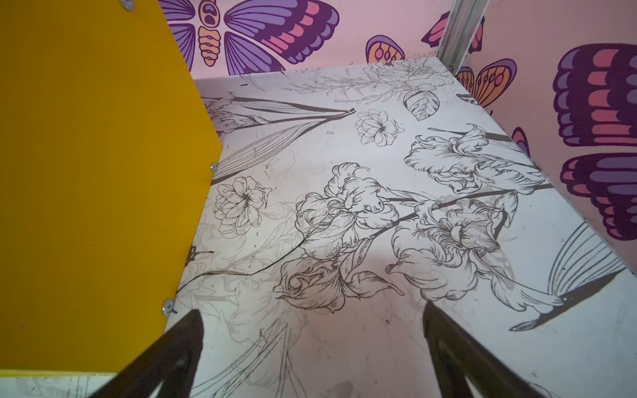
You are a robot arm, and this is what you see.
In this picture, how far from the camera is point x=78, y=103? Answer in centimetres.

10.3 centimetres

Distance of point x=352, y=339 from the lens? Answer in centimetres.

14.7 centimetres

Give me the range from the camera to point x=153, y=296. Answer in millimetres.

145 millimetres

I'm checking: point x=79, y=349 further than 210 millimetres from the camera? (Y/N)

N

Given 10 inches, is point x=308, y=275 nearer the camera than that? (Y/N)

Y

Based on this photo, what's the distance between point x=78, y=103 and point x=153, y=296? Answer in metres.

0.110 metres

